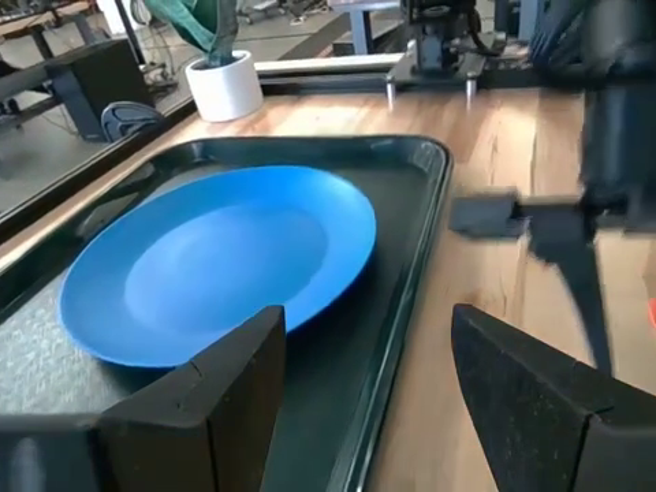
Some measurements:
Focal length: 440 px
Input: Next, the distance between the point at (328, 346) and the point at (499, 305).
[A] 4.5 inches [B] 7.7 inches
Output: A
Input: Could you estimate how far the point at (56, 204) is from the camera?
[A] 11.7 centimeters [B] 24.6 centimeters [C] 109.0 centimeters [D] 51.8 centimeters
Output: D
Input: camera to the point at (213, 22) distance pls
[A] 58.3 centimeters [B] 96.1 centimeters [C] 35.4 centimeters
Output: A
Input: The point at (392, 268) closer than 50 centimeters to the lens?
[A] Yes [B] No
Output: A
